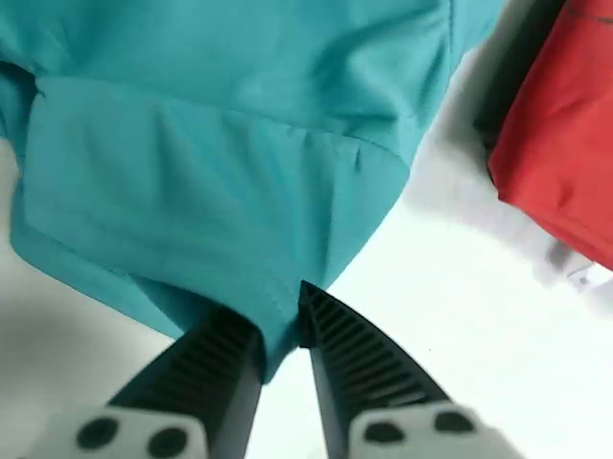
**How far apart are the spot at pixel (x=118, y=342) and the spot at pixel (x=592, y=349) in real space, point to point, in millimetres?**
249 millimetres

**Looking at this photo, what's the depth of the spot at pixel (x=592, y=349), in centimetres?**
24.0 centimetres

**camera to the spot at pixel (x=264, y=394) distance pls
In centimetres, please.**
21.8 centimetres

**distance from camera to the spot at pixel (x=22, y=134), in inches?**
7.2 inches

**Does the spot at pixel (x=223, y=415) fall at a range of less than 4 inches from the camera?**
Yes

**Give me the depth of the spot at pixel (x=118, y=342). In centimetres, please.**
20.5 centimetres

